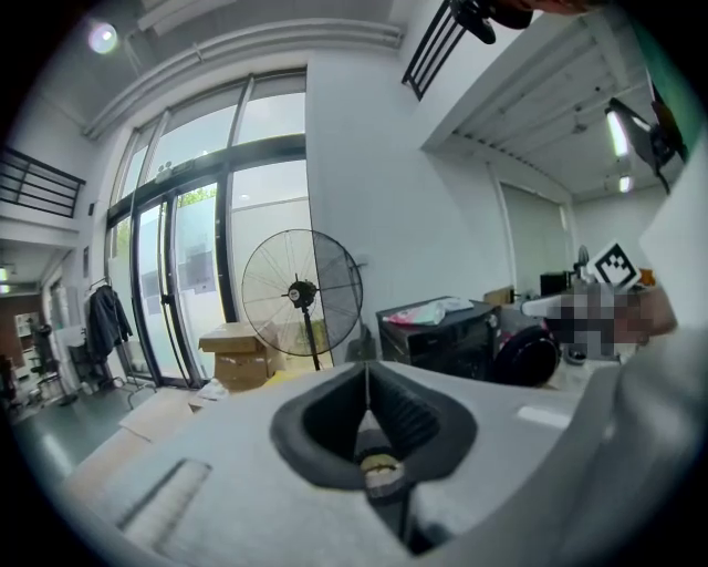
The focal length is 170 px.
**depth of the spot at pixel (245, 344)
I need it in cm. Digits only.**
100.5

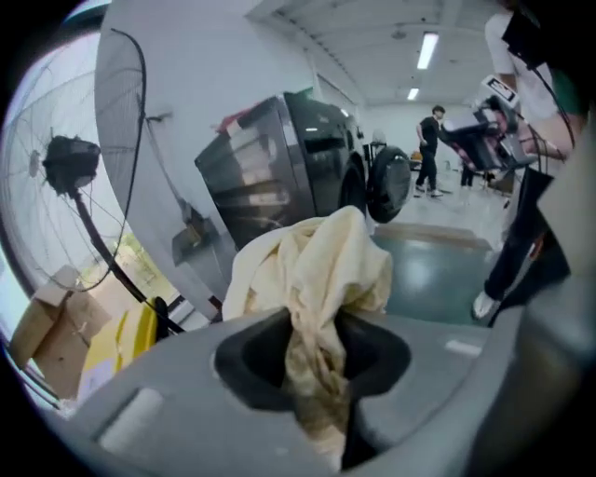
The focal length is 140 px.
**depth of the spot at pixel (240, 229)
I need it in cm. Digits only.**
50.8

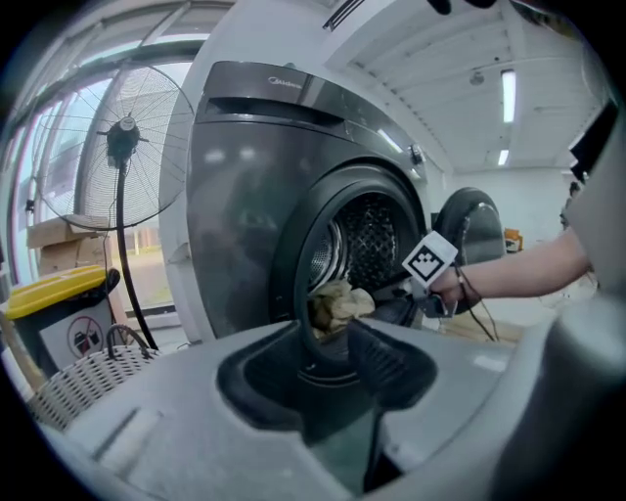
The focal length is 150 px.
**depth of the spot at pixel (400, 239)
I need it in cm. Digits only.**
43.3

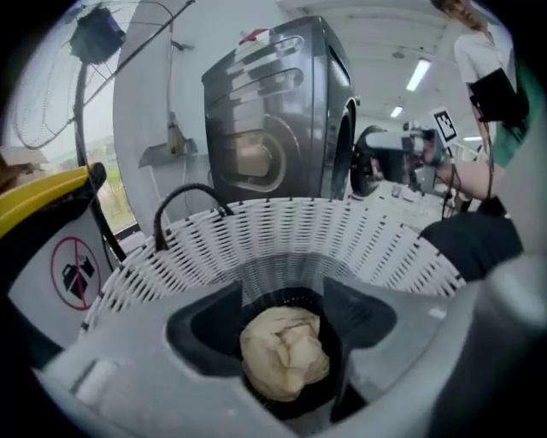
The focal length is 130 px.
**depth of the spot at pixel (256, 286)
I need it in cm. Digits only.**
31.6

